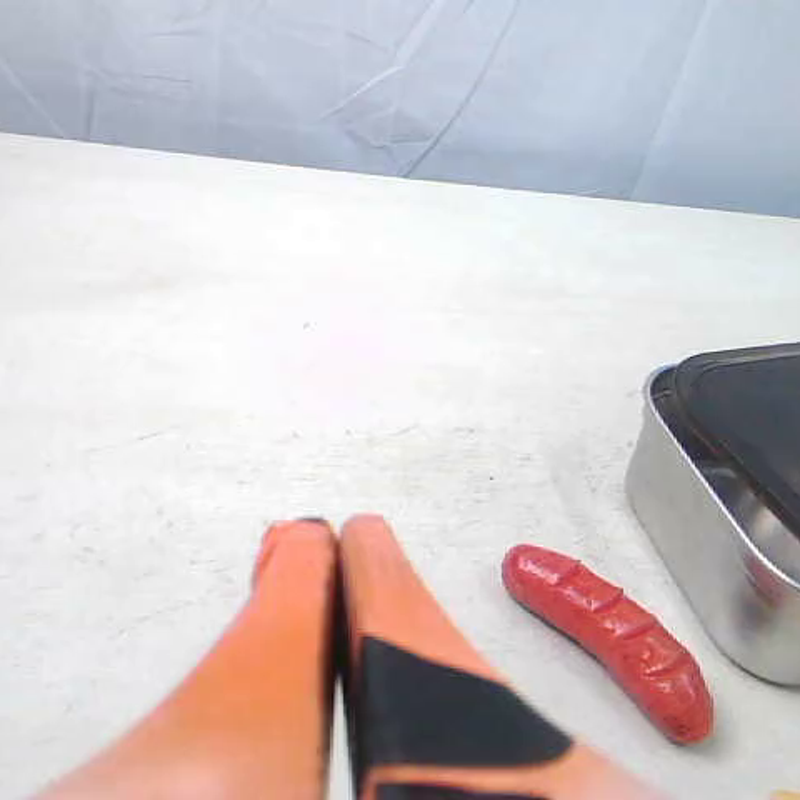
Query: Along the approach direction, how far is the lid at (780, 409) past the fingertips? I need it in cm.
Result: 22.6
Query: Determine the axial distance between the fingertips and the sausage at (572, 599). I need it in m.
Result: 0.172
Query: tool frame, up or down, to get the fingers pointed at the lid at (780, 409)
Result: down
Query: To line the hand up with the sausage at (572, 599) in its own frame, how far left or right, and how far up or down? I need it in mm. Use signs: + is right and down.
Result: (+95, +130)
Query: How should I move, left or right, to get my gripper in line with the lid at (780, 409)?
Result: right
